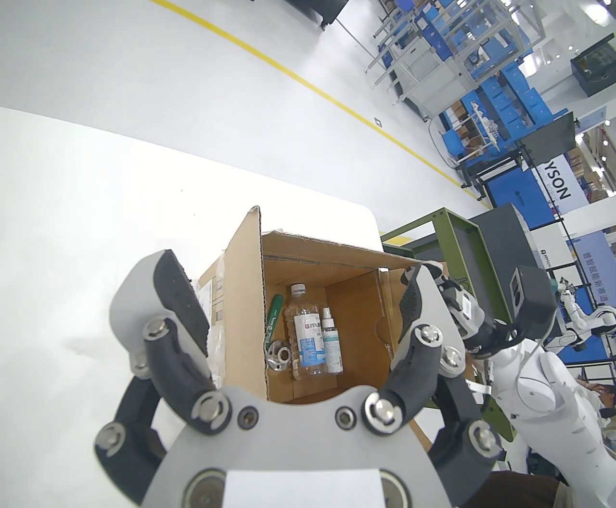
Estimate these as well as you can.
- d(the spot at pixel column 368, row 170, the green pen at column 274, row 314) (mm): 2136
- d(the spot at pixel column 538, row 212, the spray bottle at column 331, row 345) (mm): 5673
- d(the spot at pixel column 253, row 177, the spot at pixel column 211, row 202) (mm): 133
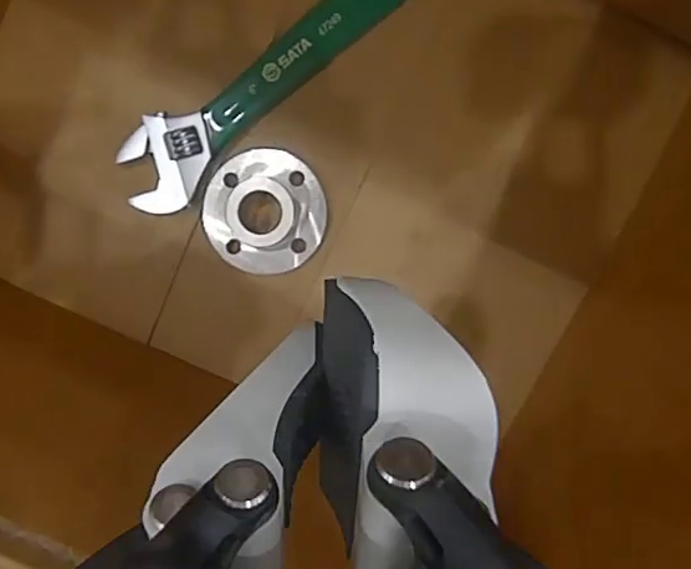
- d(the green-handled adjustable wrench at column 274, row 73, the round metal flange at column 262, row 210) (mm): 59
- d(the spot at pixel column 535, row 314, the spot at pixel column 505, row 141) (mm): 81
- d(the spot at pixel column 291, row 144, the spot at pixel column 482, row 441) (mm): 206
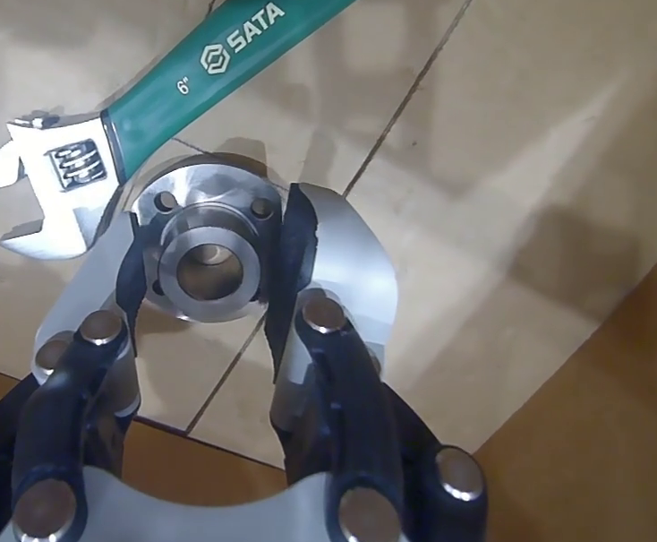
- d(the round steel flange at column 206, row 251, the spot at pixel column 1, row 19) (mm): 86
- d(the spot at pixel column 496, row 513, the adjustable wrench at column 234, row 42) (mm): 197
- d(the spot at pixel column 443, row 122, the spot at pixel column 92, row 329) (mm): 116
